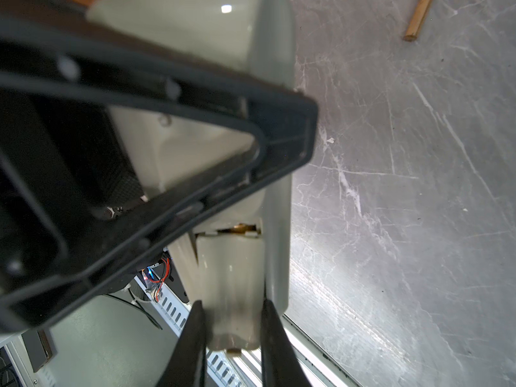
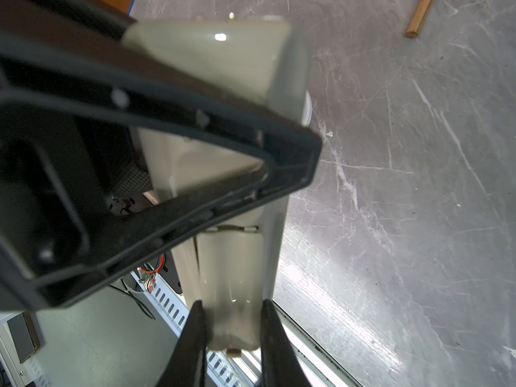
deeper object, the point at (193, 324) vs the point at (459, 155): the point at (459, 155)
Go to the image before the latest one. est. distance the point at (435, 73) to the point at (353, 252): 0.187 m
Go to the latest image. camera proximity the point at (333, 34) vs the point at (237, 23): the point at (237, 23)
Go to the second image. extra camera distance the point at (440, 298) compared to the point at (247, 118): 0.187 m
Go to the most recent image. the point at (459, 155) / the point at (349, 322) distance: 0.195 m
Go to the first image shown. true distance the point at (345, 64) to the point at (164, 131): 0.268 m
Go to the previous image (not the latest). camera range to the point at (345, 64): 0.254 m
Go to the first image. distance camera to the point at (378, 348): 0.249 m
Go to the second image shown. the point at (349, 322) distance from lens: 0.258 m
